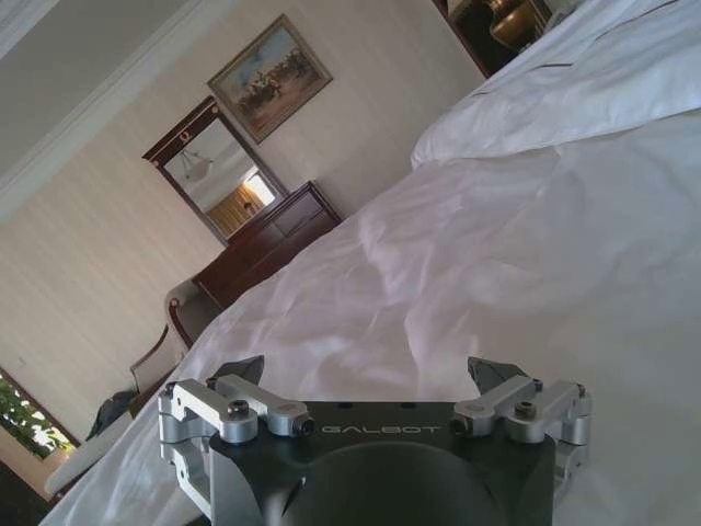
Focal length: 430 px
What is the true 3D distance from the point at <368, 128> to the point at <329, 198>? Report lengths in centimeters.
64.9 centimeters
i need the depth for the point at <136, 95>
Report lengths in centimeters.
342.6 centimeters
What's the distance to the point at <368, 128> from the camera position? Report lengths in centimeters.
347.8 centimeters
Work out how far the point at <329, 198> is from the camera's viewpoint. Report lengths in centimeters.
358.9 centimeters
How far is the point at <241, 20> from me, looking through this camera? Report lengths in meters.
3.318 meters
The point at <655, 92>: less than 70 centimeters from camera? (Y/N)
Y
